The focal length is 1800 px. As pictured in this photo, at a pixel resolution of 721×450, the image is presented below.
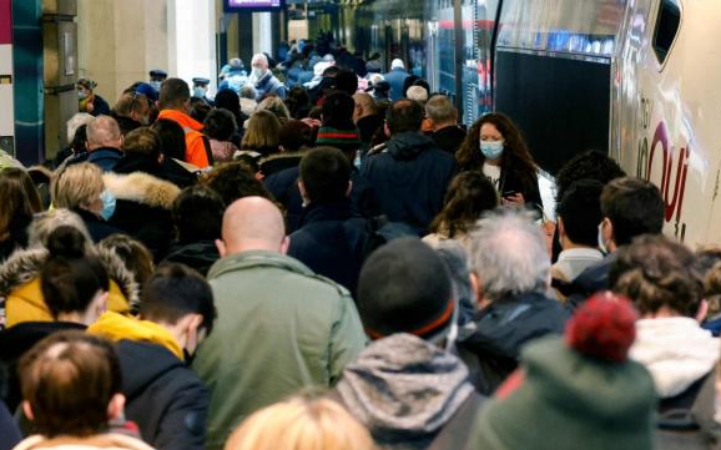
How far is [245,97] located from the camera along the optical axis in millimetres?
20946

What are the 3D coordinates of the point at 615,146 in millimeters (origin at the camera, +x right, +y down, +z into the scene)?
(1839, -566, 13084)

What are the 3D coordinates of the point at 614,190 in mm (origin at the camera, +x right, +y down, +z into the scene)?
(955, -131, 6826)

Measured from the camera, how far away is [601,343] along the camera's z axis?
2780 millimetres

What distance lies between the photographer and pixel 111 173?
950 centimetres

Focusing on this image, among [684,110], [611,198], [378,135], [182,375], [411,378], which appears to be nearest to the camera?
[411,378]

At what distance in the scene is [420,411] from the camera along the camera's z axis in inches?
163

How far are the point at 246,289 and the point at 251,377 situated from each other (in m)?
0.30

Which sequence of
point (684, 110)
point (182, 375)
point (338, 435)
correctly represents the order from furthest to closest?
point (684, 110), point (182, 375), point (338, 435)

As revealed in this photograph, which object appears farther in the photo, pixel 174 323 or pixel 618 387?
pixel 174 323

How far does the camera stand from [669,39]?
36.8 ft

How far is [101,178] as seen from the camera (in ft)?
27.5

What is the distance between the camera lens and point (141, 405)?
5.14 meters

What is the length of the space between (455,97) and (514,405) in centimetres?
2280

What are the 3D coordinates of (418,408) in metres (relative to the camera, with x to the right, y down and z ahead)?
(0.13, 0.42, 4.14)

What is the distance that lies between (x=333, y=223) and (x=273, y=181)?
2388 millimetres

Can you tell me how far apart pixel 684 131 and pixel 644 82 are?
123 centimetres

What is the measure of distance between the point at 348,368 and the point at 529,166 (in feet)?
21.8

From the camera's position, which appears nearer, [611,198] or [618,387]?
[618,387]

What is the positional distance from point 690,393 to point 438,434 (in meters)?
0.93

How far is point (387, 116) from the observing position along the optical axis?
42.8 feet

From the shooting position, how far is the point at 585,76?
48.5ft
